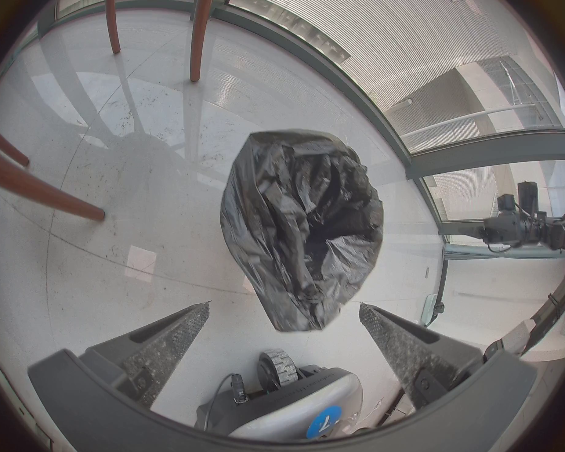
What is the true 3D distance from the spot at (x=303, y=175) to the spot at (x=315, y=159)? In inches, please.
1.0 inches
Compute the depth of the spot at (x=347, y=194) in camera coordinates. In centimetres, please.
23.9 centimetres
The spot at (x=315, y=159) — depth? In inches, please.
7.1 inches
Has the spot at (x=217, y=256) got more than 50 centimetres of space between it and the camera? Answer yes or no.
no
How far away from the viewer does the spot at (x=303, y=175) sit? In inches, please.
7.2 inches
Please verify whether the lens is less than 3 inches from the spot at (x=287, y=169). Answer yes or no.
no
